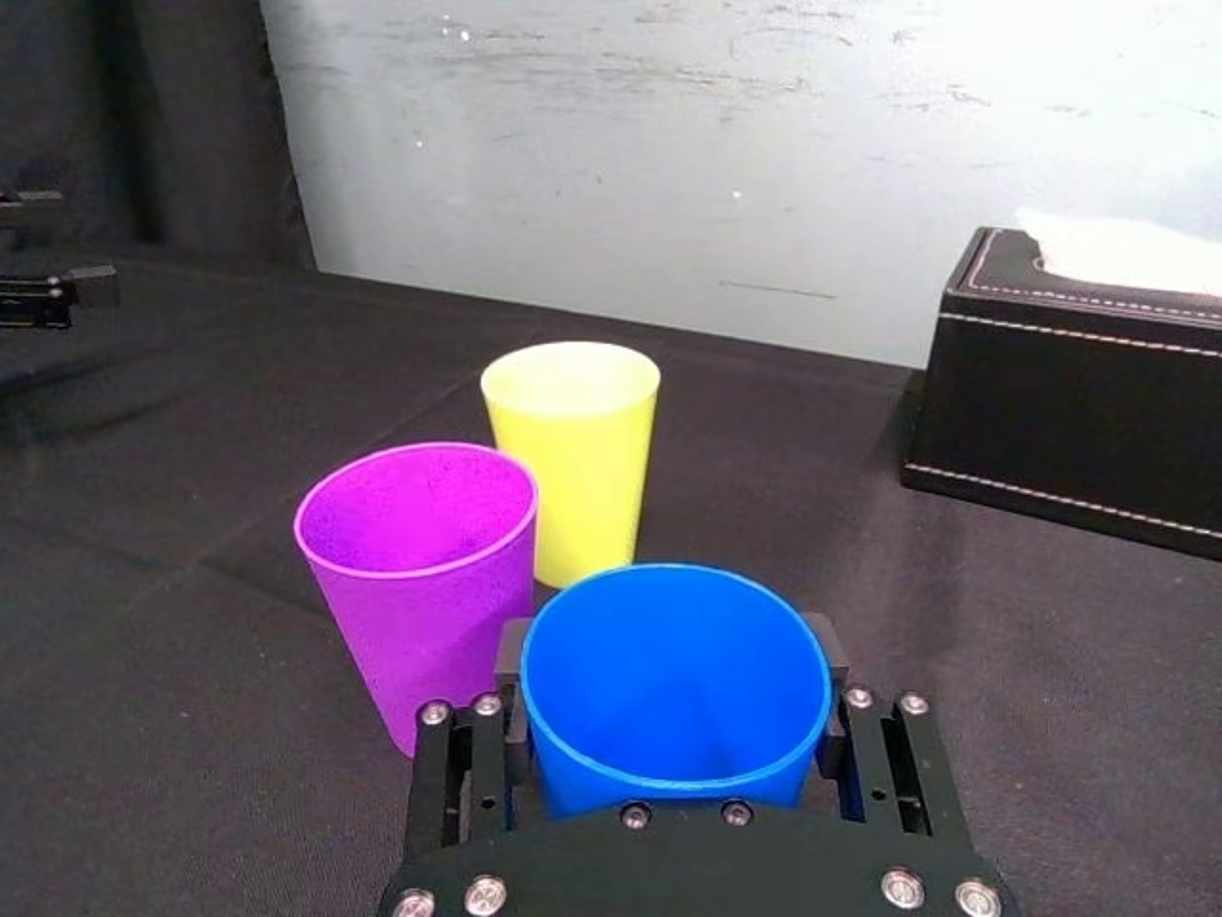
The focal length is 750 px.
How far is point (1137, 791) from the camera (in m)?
0.214
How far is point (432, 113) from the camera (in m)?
0.855
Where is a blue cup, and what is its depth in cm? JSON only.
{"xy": [674, 688], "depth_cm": 19.2}
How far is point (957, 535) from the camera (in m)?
0.321
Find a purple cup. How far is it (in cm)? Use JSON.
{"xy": [421, 574], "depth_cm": 17.6}
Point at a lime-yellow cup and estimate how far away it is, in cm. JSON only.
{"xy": [573, 461], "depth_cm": 25.1}
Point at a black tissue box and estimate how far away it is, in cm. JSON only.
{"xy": [1070, 402], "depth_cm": 30.0}
